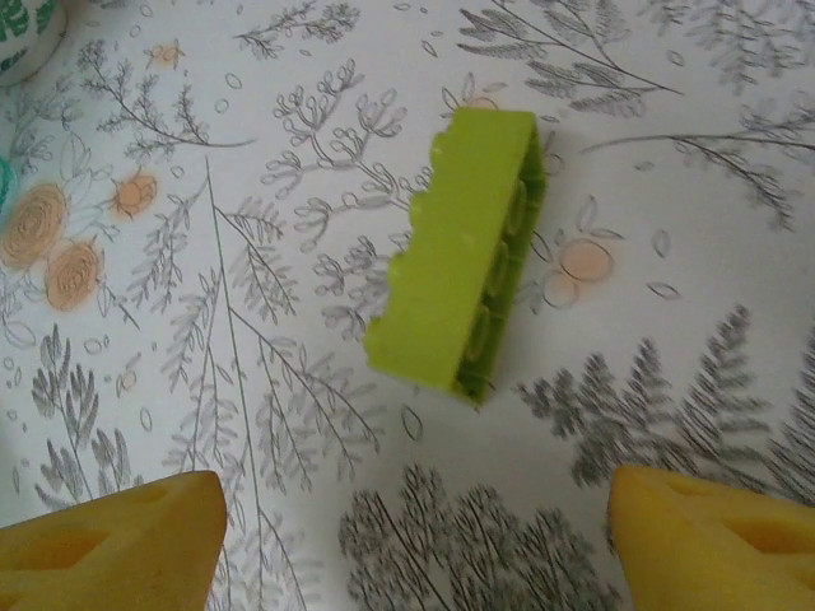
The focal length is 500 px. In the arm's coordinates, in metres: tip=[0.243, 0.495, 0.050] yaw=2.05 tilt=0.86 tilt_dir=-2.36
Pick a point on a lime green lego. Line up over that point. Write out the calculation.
Lime green lego: pixel (453, 280)
Spot straight below the gripper: (458, 494)
Error right in the picture: about 0.009 m
Error up in the picture: about 0.043 m
Picture right, in the arm's axes = (cos(yaw), sin(yaw)) = (cos(2.05), sin(2.05)) = (-0.461, 0.887)
Picture up, in the arm's axes = (-sin(yaw), cos(yaw)) = (-0.887, -0.461)
Move = error right * picture right + error up * picture up = 0.009 * (-0.461, 0.887) + 0.043 * (-0.887, -0.461) = (-0.042, -0.012) m
New position = tip + move = (0.243, 0.495) + (-0.042, -0.012) = (0.201, 0.483) m
Length of the move = sqrt((-0.042)^2 + (-0.012)^2) = 0.044 m
Already lined up (within 0.02 m)? 0.044 >= 0.02, so no
